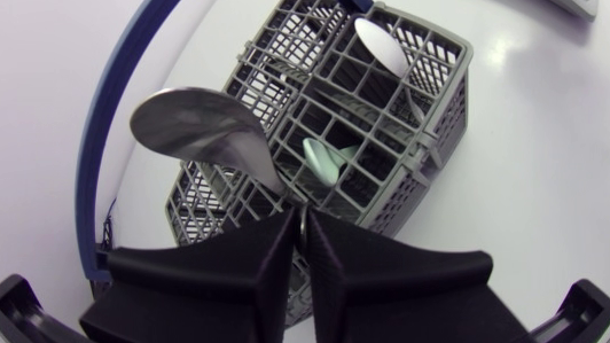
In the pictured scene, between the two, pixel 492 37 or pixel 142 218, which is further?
pixel 142 218

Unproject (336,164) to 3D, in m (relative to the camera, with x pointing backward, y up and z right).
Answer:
(-0.125, 0.003, 0.015)

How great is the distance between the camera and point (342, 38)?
0.130 meters

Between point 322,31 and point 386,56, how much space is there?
0.059 metres

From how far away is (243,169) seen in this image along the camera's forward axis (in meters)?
0.117

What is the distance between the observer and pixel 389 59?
0.332 ft

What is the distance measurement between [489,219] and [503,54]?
0.150 m

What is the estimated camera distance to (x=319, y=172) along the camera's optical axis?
10.8 centimetres

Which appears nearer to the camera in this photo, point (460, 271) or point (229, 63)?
point (460, 271)

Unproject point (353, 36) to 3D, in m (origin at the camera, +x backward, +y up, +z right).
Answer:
(-0.129, 0.074, 0.028)

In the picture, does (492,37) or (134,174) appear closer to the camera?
(492,37)

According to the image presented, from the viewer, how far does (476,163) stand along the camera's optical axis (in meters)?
0.182

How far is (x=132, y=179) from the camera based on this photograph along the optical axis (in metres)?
0.588

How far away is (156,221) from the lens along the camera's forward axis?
465 mm

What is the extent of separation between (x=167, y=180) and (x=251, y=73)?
0.375m

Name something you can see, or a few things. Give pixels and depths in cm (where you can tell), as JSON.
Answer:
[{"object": "large steel spoon", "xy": [195, 131], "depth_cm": 9.2}, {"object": "grey plastic lattice cutlery basket", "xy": [403, 108]}, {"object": "pale plastic spoon", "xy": [322, 165], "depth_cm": 10.9}]

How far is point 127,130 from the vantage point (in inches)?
23.12
